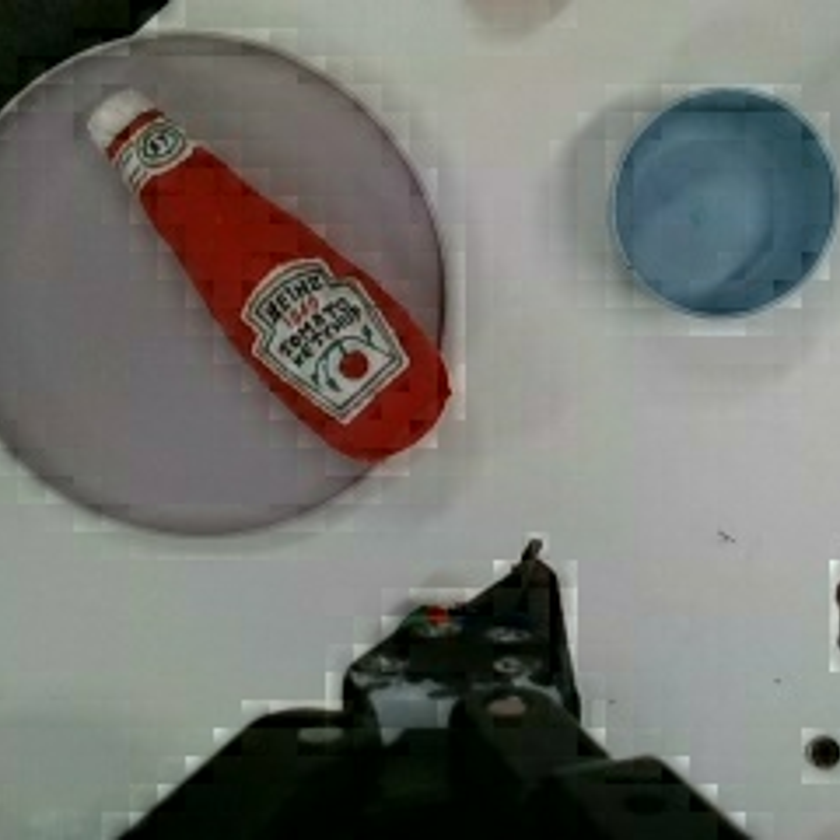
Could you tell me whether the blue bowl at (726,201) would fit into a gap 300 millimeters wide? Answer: yes
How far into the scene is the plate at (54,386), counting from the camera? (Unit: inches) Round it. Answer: about 22 inches
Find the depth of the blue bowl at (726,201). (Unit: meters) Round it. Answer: about 0.55 meters
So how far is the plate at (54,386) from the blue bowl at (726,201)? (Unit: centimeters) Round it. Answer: about 35 centimeters
